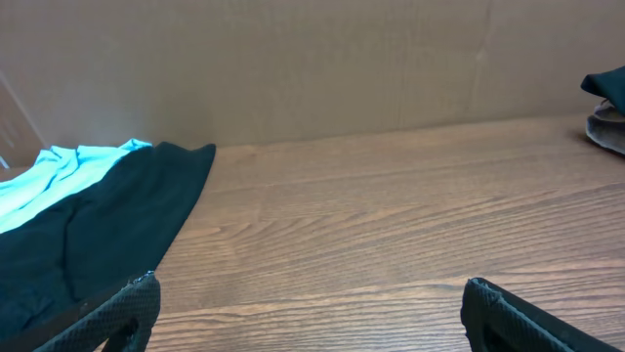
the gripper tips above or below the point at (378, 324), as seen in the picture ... Above
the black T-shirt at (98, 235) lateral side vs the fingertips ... Left
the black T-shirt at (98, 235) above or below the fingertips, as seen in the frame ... Above
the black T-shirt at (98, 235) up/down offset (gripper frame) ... 0.151 m down
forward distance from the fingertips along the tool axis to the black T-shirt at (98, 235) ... 0.229 m
